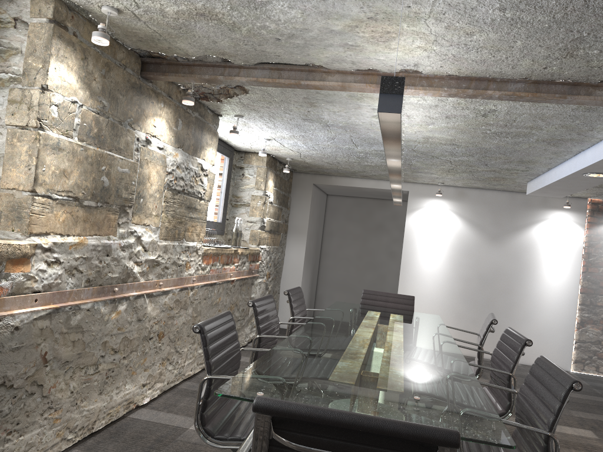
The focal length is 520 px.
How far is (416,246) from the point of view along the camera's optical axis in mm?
6846

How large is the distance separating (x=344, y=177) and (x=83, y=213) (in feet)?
15.8

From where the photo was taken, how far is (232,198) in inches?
233

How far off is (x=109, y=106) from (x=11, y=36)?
0.55 meters

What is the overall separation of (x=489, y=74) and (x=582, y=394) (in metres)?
4.11

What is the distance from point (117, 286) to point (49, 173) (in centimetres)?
85

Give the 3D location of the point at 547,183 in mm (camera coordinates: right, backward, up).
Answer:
(2336, -4950, 399)

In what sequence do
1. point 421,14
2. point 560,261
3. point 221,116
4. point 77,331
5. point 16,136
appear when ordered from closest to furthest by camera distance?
point 421,14 → point 16,136 → point 77,331 → point 221,116 → point 560,261

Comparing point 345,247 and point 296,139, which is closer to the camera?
point 296,139

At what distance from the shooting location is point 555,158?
4.40m

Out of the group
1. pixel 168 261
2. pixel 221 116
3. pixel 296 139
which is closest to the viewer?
pixel 168 261

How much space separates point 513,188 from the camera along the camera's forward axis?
20.8 ft

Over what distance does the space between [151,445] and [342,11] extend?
2424 mm

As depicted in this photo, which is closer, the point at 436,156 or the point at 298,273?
the point at 436,156

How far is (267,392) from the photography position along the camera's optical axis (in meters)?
1.70

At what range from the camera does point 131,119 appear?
2.96 metres

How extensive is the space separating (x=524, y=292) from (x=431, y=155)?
2.77 m

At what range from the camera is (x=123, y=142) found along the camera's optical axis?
290 cm

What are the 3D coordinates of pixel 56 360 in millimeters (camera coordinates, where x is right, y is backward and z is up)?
(-1179, -2517, -648)

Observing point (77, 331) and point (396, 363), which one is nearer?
point (396, 363)

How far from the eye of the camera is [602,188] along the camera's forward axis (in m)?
5.60

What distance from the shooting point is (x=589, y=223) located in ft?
20.7

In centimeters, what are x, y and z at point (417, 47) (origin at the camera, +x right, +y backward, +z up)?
(53, -238, 82)
